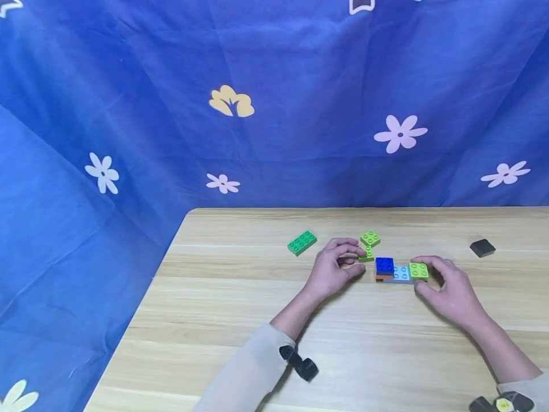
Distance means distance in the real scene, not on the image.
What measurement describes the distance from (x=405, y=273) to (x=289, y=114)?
15.57 inches

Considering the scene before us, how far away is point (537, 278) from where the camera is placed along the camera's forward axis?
0.469 metres

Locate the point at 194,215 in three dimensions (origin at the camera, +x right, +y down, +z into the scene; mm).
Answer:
(-208, 29, 741)

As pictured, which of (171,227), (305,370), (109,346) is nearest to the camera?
(305,370)

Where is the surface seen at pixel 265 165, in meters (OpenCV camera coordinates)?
(-0.018, -0.093, 0.563)

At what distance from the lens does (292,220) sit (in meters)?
0.686

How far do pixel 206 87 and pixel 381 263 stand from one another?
450mm

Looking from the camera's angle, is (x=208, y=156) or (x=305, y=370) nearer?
(x=305, y=370)

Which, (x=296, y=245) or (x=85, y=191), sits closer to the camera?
(x=85, y=191)

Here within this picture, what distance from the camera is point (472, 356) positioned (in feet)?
1.339

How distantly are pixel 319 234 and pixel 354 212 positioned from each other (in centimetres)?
10.8

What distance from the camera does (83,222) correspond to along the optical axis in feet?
1.520

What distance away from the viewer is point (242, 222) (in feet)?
2.331

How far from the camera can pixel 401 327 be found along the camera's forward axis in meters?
0.462

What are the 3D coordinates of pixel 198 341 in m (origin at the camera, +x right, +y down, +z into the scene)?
(-0.139, 0.277, 0.521)

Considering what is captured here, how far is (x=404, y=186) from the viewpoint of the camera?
1.894 feet

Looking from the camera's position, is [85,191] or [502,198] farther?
[502,198]

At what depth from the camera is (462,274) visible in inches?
17.12

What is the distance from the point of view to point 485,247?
51.0cm

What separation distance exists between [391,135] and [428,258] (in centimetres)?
26.2

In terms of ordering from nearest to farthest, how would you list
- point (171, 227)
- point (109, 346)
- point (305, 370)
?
point (305, 370), point (109, 346), point (171, 227)

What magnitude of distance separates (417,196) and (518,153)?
0.695 feet

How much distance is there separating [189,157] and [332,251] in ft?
1.199
